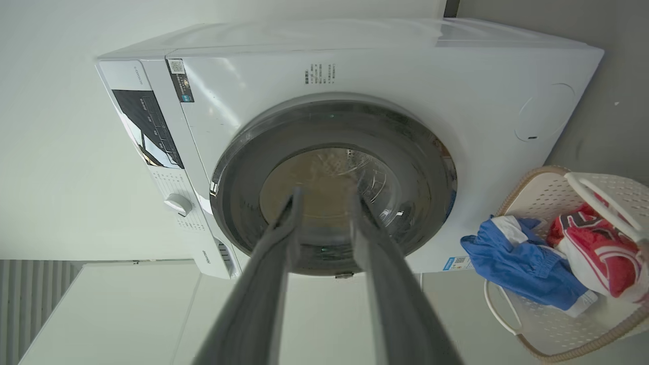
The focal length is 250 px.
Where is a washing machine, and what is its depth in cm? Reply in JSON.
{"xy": [257, 112], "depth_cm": 41.6}
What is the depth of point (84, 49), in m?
0.889
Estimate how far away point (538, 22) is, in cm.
53.3
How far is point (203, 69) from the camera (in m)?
0.373
